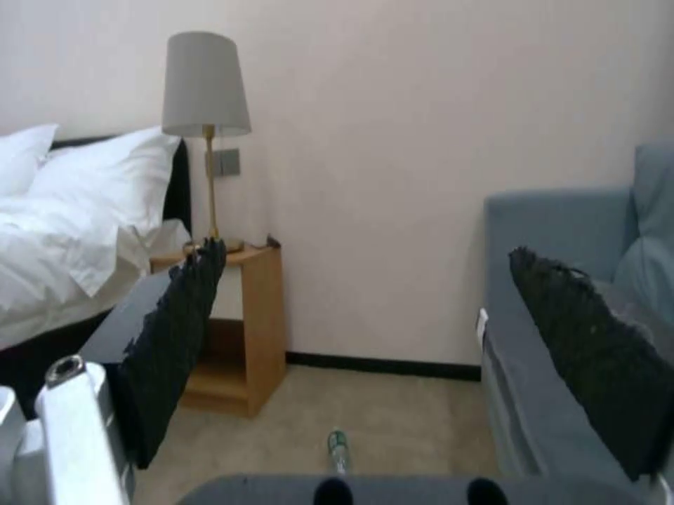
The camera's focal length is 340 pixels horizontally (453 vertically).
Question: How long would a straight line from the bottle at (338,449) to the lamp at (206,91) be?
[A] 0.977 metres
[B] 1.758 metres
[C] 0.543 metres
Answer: A

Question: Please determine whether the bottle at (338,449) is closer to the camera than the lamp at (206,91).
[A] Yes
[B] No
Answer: A

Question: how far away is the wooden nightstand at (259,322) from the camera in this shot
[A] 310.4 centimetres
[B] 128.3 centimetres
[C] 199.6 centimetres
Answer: B

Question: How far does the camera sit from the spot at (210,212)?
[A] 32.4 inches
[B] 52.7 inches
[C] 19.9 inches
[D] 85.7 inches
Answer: B

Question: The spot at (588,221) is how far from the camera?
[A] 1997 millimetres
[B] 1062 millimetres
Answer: B

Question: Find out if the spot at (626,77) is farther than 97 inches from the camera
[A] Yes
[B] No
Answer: B

